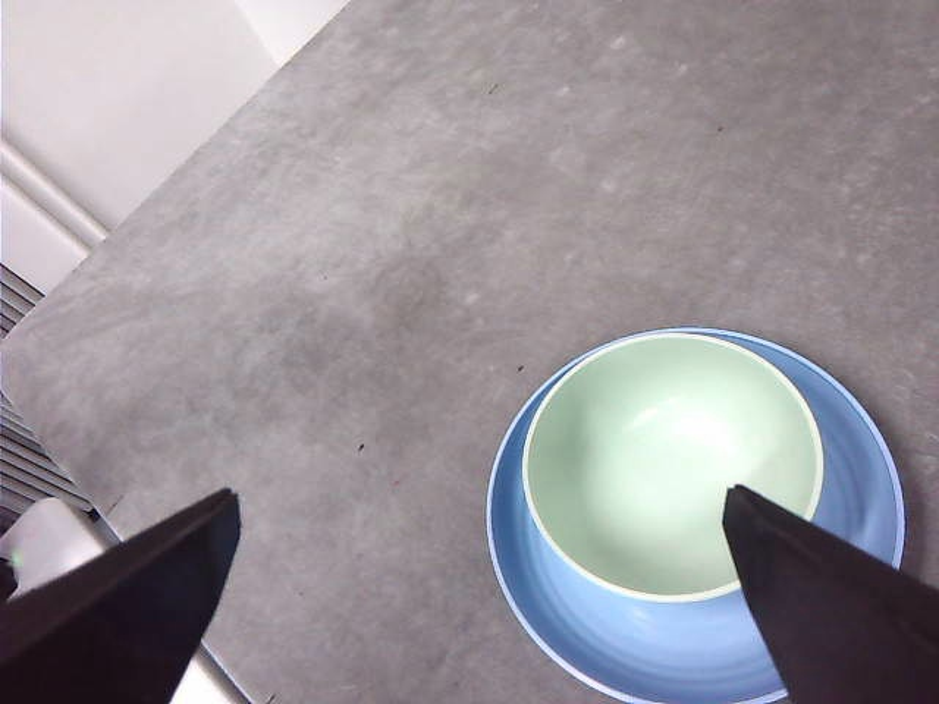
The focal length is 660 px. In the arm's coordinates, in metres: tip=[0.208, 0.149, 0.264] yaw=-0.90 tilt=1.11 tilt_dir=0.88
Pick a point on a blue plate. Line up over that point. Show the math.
Blue plate: pixel (637, 651)
Where the gripper would land: below the image
Gap right in the image ≈ -0.018 m
Gap up in the image ≈ 0.037 m
Image right, in the arm's axes = (cos(yaw), sin(yaw)) = (cos(-0.90), sin(-0.90)) = (0.622, -0.783)
Image up, in the arm's axes = (-sin(yaw), cos(yaw)) = (0.783, 0.622)
Move = gap right · image right + gap up · image up = -0.018 · (0.622, -0.783) + 0.037 · (0.783, 0.622) = (0.018, 0.037) m
Target = tip + move = (0.208, 0.149) + (0.018, 0.037) = (0.226, 0.186) m
Length of the move = √(0.018² + 0.037²) = 0.041 m
Lined up before the move (within 0.02 m)? 0.041 ≥ 0.02, so no
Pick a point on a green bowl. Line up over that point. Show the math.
Green bowl: pixel (666, 418)
Where the gripper would land: below the image
Gap right in the image ≈ 0.020 m
Gap up in the image ≈ 0.157 m
Image right, in the arm's axes = (cos(yaw), sin(yaw)) = (cos(-0.90), sin(-0.90)) = (0.622, -0.783)
Image up, in the arm's axes = (-sin(yaw), cos(yaw)) = (0.783, 0.622)
Move = gap right · image right + gap up · image up = 0.020 · (0.622, -0.783) + 0.157 · (0.783, 0.622) = (0.135, 0.082) m
Target = tip + move = (0.208, 0.149) + (0.135, 0.082) = (0.343, 0.231) m
Length of the move = √(0.135² + 0.082²) = 0.158 m
Lined up before the move (within 0.02 m)? 0.158 ≥ 0.02, so no
